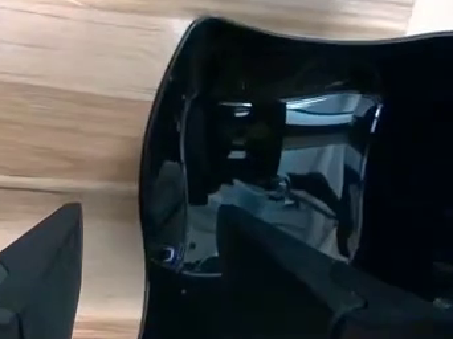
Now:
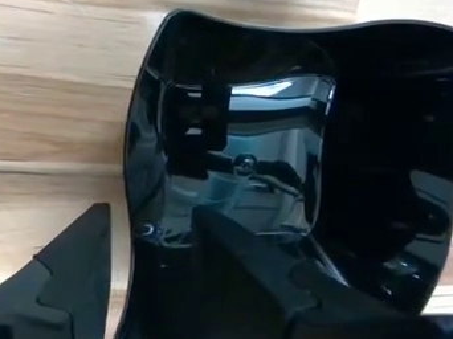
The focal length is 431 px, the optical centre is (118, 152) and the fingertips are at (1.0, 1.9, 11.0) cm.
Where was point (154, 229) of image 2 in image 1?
[175, 255]
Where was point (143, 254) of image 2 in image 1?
[160, 281]
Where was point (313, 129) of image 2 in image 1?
[354, 147]
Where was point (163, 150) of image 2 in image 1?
[185, 168]
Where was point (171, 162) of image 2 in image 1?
[192, 181]
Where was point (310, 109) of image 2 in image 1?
[349, 126]
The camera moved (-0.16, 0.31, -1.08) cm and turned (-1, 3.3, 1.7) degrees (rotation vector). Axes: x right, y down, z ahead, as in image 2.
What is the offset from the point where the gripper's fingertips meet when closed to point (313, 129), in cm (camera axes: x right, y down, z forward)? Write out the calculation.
Match in image 1: (354, 147)
Lens distortion: small
Without the rotation = (354, 147) rotated by (1, -3.3, -1.7) degrees = (322, 133)
Shift in x = 322 - 313 = 9 px, too small to triangulate
Estimated depth ≈ 11.6 cm
Right of the camera = (x - centre x) · depth / focal length = (313 - 118) · 11.6 / 431 = 5.2 cm
Down from the camera = (y - centre y) · depth / focal length = (129 - 152) · 11.6 / 431 = -0.6 cm
From the fingertips = (right, down, depth) - fingertips = (5.2, -0.6, 11.6) - (1.0, 1.9, 11.0) = (4.2, -2.5, 0.6) cm
Is that point where the fingertips would close? no
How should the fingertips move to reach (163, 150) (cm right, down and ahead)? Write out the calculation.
Match in image 1: (185, 168)
Lens distortion: small
Without the rotation = (185, 168) rotated by (1, -3.3, -1.7) degrees = (160, 159)
Shift in y = 159 - 150 = 9 px, too small to triangulate
Estimated depth ≈ 10.8 cm
Right of the camera = (x - centre x) · depth / focal length = (163 - 118) · 10.8 / 431 = 1.1 cm
Down from the camera = (y - centre y) · depth / focal length = (150 - 152) · 10.8 / 431 = -0.1 cm
From the fingertips = (right, down, depth) - fingertips = (1.1, -0.1, 10.8) - (1.0, 1.9, 11.0) = (0.1, -2.0, -0.2) cm
Is that point where the fingertips would close? no
